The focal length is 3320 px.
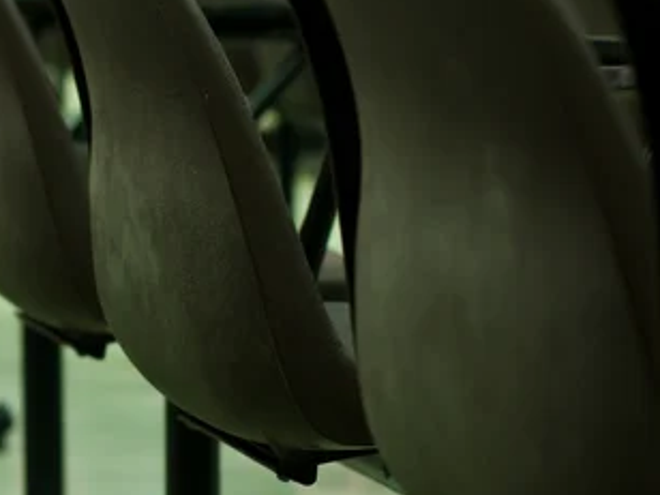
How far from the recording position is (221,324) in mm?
2507

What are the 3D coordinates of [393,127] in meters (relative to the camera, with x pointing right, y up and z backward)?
(0.04, 0.07, -2.02)

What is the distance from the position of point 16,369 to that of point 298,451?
187 inches

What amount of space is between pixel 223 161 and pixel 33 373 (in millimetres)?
1981

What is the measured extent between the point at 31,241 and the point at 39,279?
0.04 m

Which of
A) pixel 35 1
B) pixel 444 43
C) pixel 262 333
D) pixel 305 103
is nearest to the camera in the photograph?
pixel 444 43

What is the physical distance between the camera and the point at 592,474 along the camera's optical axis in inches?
70.7

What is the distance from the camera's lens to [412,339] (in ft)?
6.39

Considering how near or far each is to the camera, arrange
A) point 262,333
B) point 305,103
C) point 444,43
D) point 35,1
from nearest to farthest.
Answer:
point 444,43
point 262,333
point 35,1
point 305,103

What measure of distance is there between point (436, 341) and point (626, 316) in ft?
0.60

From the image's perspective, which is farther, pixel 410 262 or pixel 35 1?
pixel 35 1

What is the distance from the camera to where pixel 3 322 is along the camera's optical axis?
8.27 meters

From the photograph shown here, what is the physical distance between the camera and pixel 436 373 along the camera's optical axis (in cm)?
191

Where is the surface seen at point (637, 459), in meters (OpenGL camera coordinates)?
(0.16, -0.11, -1.78)

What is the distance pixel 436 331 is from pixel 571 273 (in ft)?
0.49

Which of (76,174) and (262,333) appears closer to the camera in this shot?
(262,333)

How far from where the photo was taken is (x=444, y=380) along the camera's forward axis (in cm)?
190

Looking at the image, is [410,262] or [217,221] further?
[217,221]

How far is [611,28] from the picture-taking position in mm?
5195

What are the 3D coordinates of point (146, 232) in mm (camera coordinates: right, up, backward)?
(-147, 12, -2653)

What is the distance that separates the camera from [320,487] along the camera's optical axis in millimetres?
5638

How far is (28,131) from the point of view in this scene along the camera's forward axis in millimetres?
3390

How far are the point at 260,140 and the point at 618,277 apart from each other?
75cm
